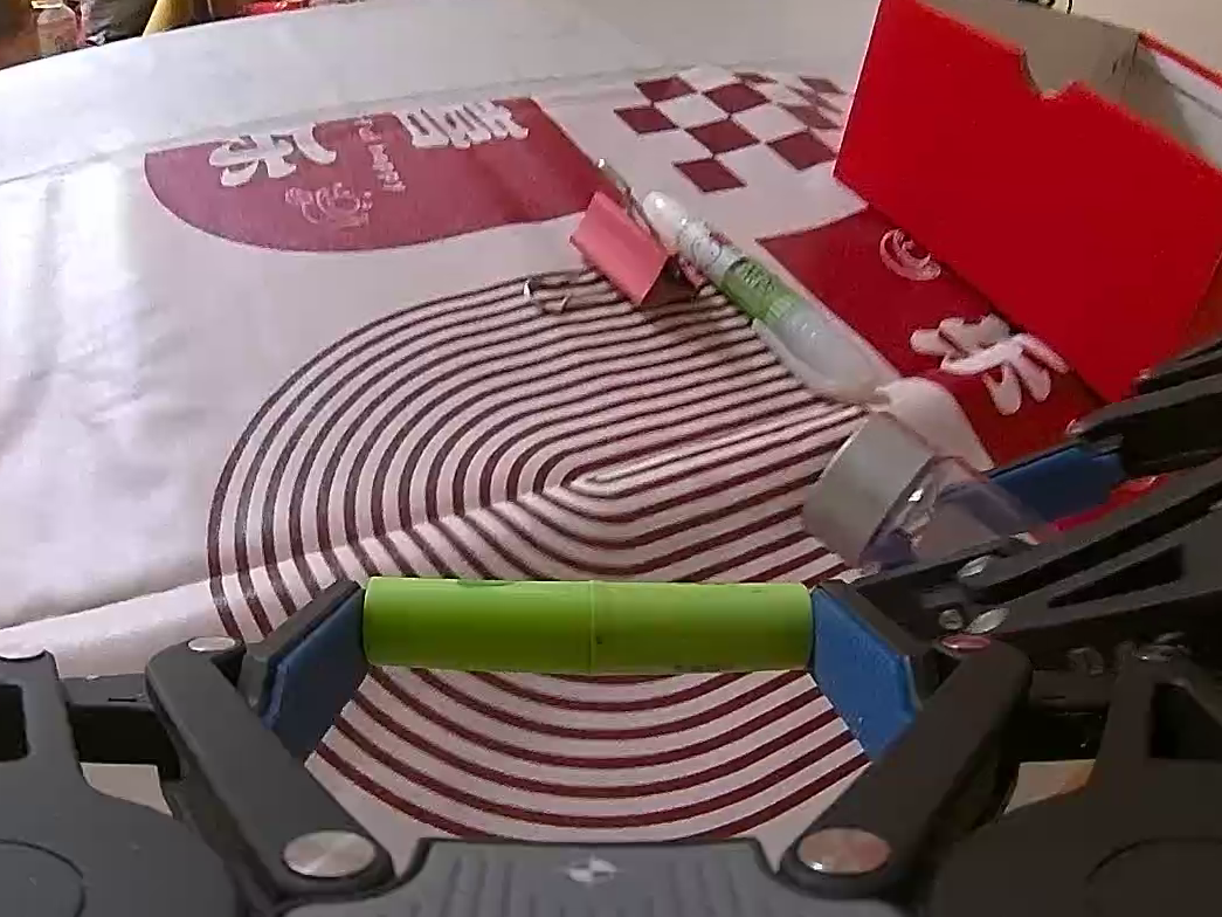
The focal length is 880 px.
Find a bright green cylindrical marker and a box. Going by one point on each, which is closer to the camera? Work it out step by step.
Bright green cylindrical marker: pixel (419, 622), depth ≈ 13.7 cm
Box: pixel (1081, 169), depth ≈ 29.9 cm
Comparison: 13.7 < 29.9
Closer: bright green cylindrical marker
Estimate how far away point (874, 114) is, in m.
0.395
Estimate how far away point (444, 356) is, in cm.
30.4
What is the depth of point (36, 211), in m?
0.346
